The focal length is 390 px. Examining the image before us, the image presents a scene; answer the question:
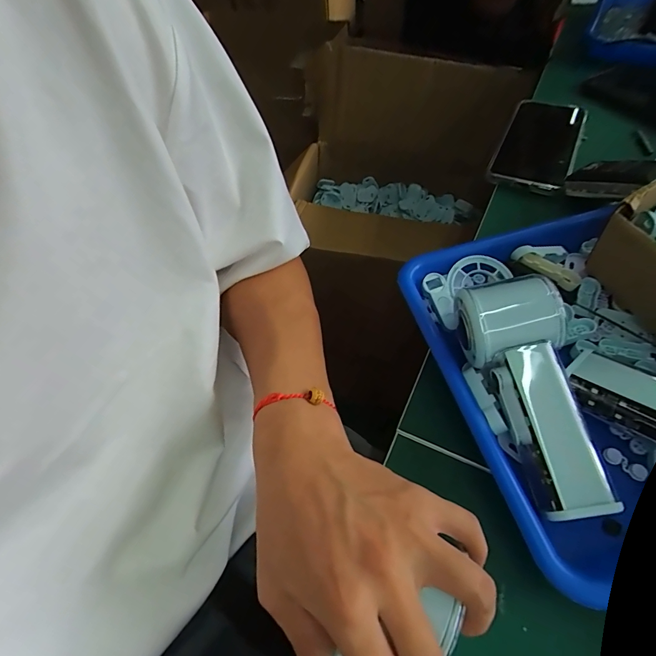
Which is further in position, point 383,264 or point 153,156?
point 383,264

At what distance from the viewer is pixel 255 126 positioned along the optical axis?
24.2 centimetres

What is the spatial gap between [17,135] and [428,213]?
82.5cm

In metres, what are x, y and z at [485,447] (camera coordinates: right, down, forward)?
(0.098, 0.074, 0.239)

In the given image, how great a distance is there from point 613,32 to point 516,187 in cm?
37.5

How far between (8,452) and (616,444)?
0.334 meters

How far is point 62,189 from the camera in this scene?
0.154 meters

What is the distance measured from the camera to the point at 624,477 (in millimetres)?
241

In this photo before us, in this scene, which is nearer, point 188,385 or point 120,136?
point 120,136

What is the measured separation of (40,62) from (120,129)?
3.1 cm

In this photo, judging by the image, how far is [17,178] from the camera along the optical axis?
0.141 meters

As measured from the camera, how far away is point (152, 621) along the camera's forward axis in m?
0.231

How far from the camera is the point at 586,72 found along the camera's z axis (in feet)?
1.658

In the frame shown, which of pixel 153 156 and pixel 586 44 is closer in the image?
pixel 153 156

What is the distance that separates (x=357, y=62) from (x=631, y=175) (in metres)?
0.552

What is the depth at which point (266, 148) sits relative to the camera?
0.252 meters

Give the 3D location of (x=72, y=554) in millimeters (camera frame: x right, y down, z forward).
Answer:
(-138, 122, 208)

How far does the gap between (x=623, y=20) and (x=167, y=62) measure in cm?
65.8

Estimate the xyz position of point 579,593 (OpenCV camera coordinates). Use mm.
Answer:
(125, 132, 192)

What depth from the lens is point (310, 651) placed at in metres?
0.177

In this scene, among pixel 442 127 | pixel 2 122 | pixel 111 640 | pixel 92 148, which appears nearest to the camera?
pixel 2 122

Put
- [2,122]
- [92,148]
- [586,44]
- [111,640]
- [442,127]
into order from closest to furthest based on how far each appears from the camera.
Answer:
[2,122] → [92,148] → [111,640] → [586,44] → [442,127]

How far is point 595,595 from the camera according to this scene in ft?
0.629
